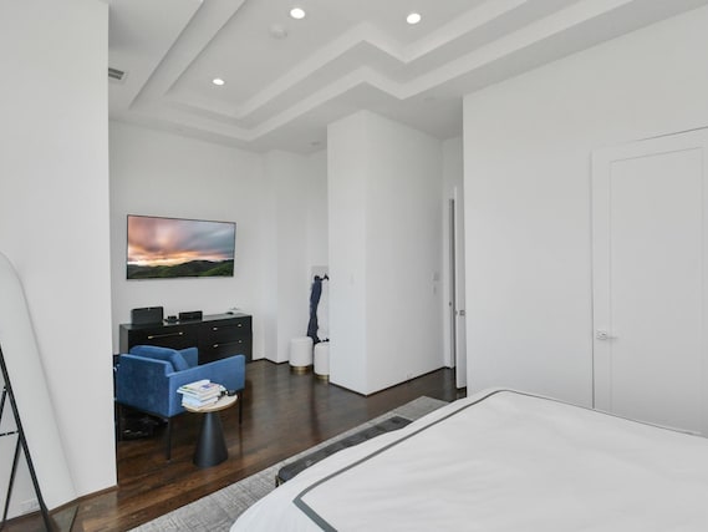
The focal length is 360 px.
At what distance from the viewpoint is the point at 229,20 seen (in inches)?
114

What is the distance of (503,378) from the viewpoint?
339 cm

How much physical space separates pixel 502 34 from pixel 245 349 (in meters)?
4.62

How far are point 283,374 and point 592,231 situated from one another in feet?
12.8

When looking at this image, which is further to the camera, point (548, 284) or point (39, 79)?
point (548, 284)

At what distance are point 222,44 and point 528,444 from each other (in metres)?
3.71

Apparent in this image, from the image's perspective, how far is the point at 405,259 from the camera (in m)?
4.53

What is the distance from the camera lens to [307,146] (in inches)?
210

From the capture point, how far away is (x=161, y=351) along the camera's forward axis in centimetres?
318

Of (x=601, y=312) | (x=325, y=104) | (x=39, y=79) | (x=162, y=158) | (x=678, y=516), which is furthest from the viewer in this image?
(x=162, y=158)

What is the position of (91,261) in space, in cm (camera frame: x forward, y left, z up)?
(232, 169, 3)

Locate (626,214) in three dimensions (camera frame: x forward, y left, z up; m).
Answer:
(2.70, -1.99, 0.37)

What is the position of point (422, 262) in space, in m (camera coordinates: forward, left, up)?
(4.77, -0.89, 0.05)

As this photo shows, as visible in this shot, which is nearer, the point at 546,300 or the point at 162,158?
the point at 546,300

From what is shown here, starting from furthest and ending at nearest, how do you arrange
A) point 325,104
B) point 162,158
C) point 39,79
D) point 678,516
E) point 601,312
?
1. point 162,158
2. point 325,104
3. point 601,312
4. point 39,79
5. point 678,516

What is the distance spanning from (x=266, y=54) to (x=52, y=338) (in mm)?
2874

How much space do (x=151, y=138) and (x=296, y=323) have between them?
127 inches

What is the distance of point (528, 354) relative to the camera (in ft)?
10.6

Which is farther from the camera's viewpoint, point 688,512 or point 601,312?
point 601,312

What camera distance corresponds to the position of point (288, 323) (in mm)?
5540

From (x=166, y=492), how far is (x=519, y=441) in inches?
87.6

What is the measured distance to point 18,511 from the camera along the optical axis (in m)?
2.07

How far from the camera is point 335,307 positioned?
4450mm
